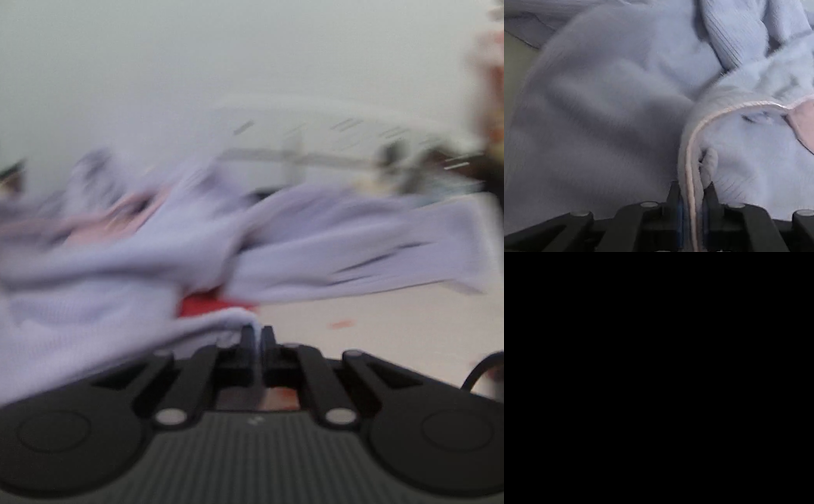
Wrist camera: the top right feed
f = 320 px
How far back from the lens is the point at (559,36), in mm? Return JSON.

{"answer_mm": 212}

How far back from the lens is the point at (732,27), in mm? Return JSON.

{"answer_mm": 265}

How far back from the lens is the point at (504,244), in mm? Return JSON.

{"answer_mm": 74}

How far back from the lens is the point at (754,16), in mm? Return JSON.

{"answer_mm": 271}

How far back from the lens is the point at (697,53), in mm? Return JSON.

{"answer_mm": 269}

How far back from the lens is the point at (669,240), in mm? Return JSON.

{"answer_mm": 96}

